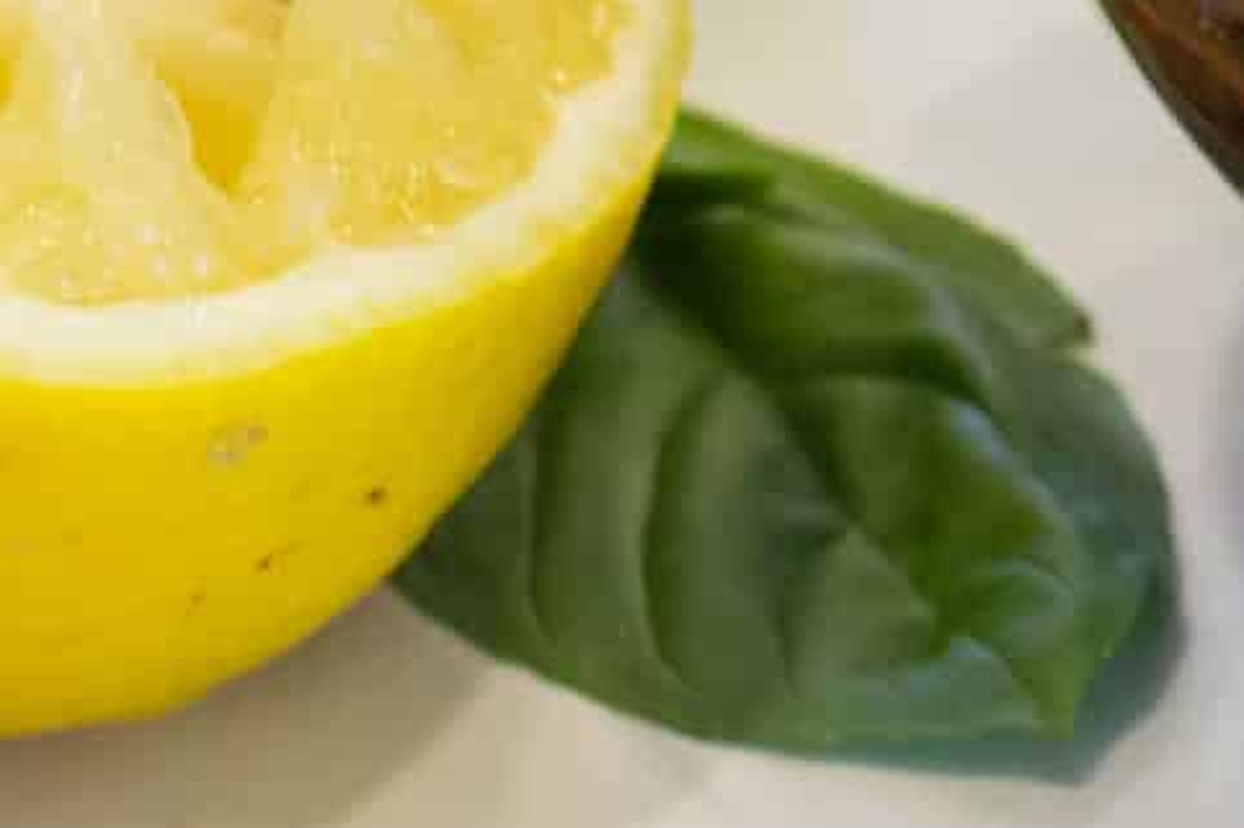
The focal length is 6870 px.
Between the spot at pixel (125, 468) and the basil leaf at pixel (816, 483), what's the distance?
4.0 cm
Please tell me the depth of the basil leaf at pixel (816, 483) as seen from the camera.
36.5 cm
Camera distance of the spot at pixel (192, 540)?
34.5 cm
